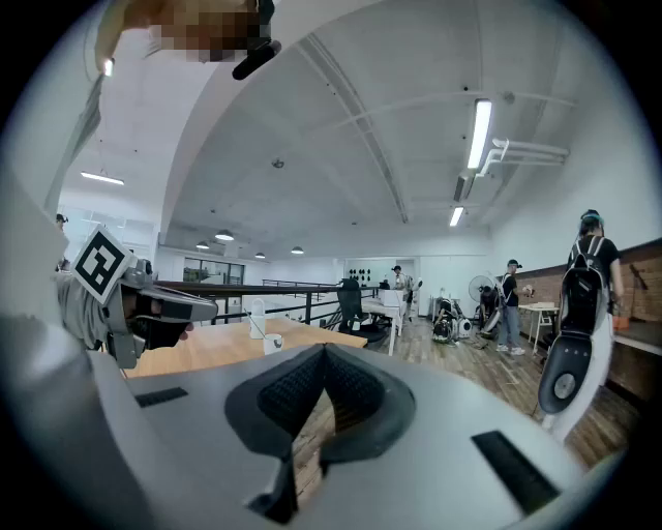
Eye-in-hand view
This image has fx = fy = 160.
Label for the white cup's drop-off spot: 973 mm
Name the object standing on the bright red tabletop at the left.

The tabletop is light wood-coloured, not red; a white cup is on it.

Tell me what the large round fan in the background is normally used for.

It is normally used to move air and keep people cool.

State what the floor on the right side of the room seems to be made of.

Wood or wood-look planks.

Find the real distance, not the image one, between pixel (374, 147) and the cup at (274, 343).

approx 2.95 m

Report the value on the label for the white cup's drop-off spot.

The label for the white cup's drop-off spot says 973 mm.

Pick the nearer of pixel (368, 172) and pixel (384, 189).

Pixel (368, 172) is nearer.

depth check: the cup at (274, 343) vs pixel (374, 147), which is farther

It's pixel (374, 147).

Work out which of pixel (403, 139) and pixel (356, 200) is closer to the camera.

Pixel (403, 139) is closer to the camera.

